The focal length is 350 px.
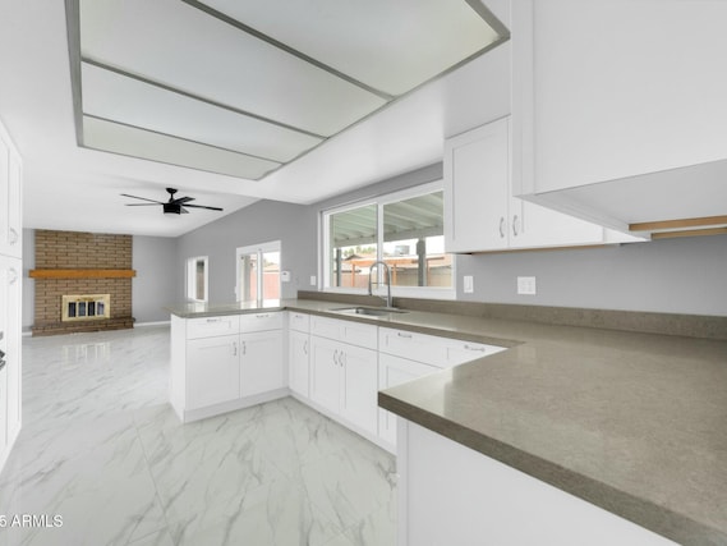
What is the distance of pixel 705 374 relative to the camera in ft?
3.20

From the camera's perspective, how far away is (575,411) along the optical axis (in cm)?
73

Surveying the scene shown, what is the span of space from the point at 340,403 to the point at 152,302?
27.4 feet

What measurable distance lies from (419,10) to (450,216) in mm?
1240

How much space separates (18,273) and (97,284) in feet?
23.1

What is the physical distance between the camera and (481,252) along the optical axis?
7.66 feet

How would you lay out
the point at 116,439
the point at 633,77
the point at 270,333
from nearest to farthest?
the point at 633,77 → the point at 116,439 → the point at 270,333

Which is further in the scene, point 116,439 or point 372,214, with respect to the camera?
point 372,214

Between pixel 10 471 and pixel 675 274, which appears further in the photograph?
pixel 10 471

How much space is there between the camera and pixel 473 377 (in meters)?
0.98

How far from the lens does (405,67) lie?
5.05 feet

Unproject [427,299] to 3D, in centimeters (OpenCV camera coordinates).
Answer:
(52, 22, 279)

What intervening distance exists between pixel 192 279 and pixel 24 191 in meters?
4.39

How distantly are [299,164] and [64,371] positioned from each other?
4090 millimetres

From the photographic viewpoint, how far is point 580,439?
24.0 inches

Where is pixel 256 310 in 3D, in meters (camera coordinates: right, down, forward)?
(-0.95, 0.33, 3.15)

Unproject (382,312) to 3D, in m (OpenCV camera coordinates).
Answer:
(0.17, 0.34, 2.97)

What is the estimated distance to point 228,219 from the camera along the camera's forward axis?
6.36 metres

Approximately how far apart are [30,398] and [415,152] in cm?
418

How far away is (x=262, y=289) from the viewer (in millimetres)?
5514

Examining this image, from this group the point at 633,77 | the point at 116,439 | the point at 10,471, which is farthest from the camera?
the point at 116,439

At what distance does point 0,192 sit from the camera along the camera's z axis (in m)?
2.19

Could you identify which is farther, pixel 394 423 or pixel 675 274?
pixel 394 423
